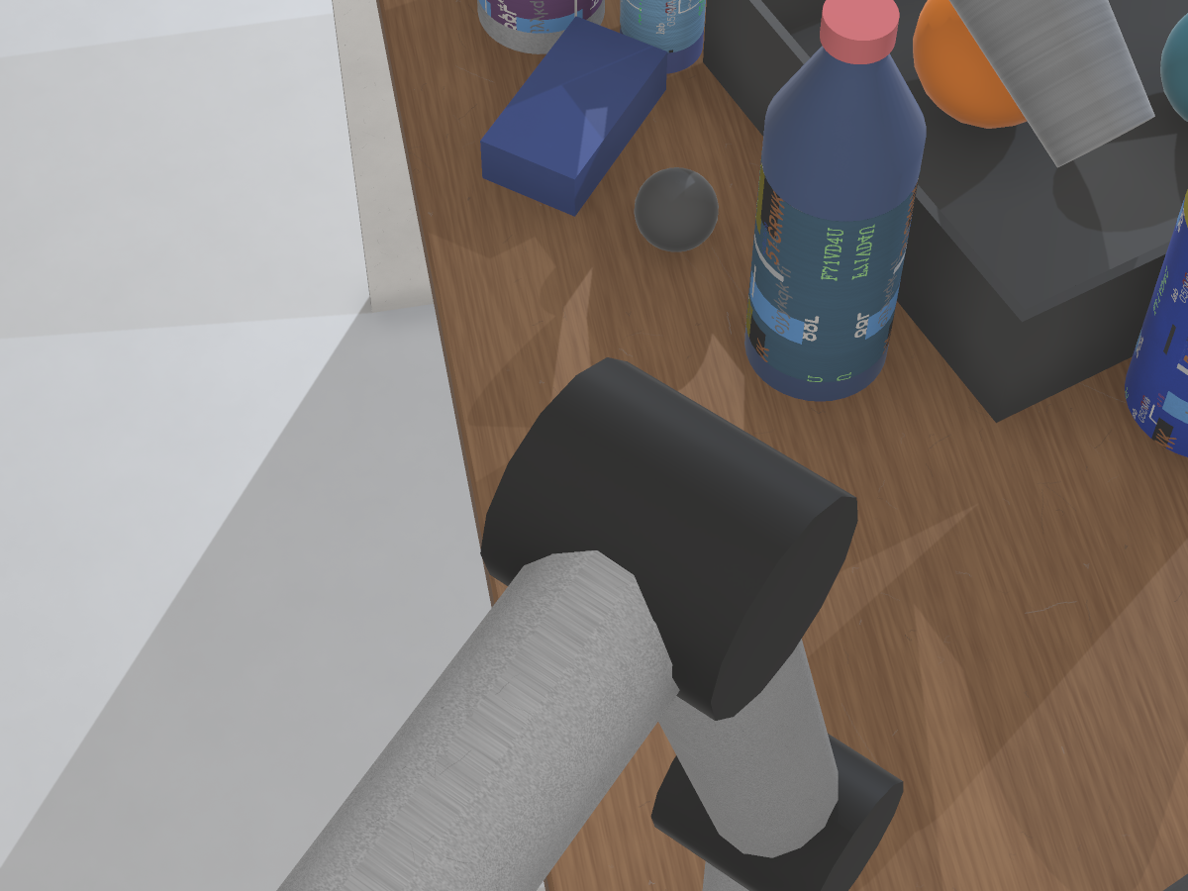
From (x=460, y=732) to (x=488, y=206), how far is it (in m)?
0.675

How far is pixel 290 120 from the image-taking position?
2230 millimetres

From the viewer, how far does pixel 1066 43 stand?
3.302 feet

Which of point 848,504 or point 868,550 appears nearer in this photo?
point 848,504

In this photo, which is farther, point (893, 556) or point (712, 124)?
point (712, 124)

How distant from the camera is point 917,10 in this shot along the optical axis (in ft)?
3.864

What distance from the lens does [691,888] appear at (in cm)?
90.2

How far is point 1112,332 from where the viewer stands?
102.3 centimetres

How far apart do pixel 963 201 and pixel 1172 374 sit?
0.547ft

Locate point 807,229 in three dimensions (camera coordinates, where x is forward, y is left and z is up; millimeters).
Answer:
(943, -89, 90)

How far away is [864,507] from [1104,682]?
0.130 meters

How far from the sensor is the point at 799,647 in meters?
0.566

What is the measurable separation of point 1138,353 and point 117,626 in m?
1.120

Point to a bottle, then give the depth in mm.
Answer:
(834, 209), 928 mm

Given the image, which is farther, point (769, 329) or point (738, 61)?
point (738, 61)

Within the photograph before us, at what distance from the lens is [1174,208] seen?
43.35 inches

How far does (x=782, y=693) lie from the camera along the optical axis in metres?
0.558

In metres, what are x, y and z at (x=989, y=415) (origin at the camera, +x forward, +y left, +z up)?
(1.034, -0.181, 0.014)
